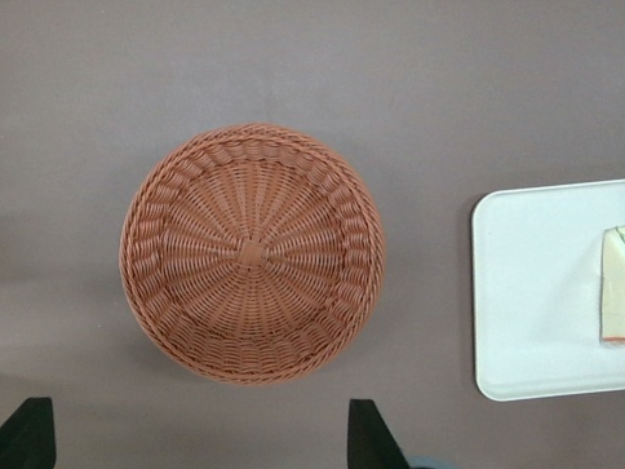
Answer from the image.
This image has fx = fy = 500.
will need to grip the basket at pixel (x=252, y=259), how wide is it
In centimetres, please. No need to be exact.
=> roughly 29 centimetres
